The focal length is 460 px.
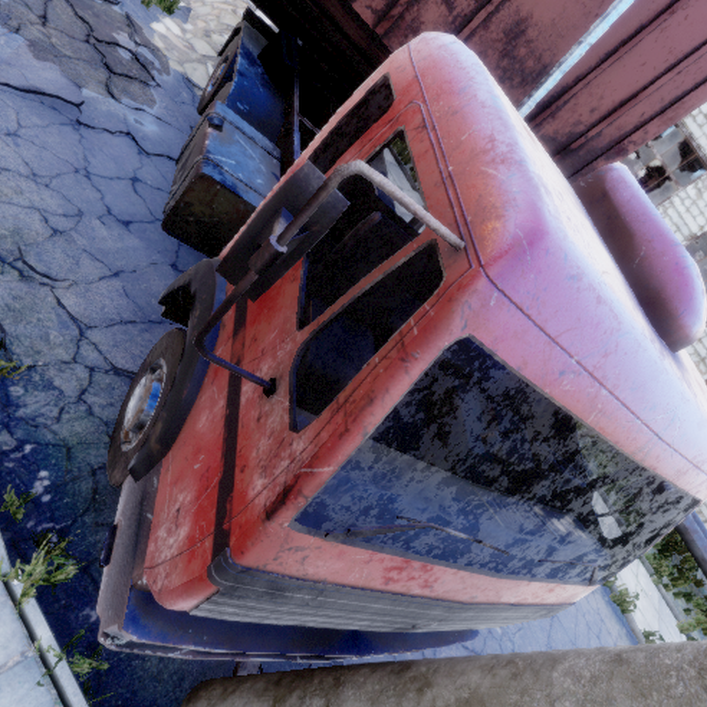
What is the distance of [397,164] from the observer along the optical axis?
46.5 ft

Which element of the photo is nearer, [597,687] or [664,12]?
[597,687]

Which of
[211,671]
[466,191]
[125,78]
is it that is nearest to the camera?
[466,191]

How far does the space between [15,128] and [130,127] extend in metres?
1.49

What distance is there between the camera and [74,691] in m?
2.81

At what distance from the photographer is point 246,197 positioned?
454 centimetres

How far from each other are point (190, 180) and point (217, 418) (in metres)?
2.93

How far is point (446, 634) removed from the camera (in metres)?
3.45

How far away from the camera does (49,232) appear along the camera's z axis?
15.4 feet

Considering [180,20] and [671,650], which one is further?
[180,20]

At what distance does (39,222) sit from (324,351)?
148 inches

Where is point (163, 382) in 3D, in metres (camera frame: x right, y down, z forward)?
(-1.36, 0.23, 3.41)

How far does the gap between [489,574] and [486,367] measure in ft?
6.91

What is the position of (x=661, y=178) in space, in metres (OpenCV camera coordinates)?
(20.19, -11.28, 29.67)

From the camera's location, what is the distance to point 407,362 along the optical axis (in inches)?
54.7

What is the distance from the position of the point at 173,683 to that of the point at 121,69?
7450 mm

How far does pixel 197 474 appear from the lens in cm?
215

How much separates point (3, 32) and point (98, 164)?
1771mm

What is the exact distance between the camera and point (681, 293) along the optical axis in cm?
205

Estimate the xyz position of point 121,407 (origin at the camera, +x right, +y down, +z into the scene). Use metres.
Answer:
(-1.96, 0.48, 4.03)

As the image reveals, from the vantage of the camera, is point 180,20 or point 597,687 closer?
point 597,687

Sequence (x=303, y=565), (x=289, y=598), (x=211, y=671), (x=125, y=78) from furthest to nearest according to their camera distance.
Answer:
(x=125, y=78) → (x=211, y=671) → (x=289, y=598) → (x=303, y=565)

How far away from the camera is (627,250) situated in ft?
7.10
